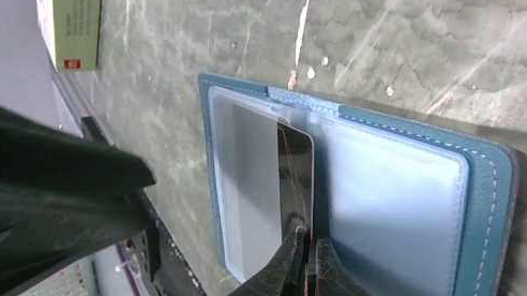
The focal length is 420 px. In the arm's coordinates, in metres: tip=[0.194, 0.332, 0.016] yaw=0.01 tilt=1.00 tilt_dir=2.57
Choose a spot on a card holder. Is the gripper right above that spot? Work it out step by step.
Card holder: at (416, 215)
Where the gripper would land: (333, 233)
Error right in the image ≈ 0.040 m
Error up in the image ≈ 0.025 m
Image right, in the arm's axes = (cos(yaw), sin(yaw)) = (cos(0.01), sin(0.01)) = (1.000, 0.010)
Image up, in the arm's axes = (-sin(yaw), cos(yaw)) = (-0.010, 1.000)
Move = error right × image right + error up × image up = 0.040 × (1.000, 0.010) + 0.025 × (-0.010, 1.000) = (0.040, 0.025) m
Target = tip + move = (0.194, 0.332) + (0.040, 0.025) = (0.234, 0.357) m
Distance to move = √(0.040² + 0.025²) = 0.047 m
Lined up (within 0.02 m)? 0.047 ≥ 0.02, so no
